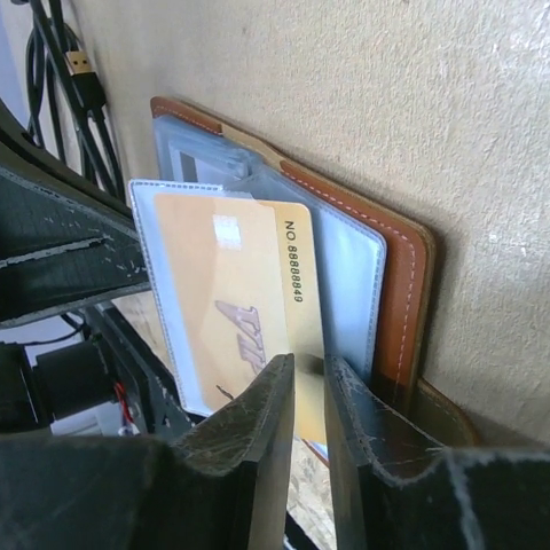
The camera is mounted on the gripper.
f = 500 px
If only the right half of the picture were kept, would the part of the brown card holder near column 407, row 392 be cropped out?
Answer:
no
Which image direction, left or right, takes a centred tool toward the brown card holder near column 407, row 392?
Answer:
right
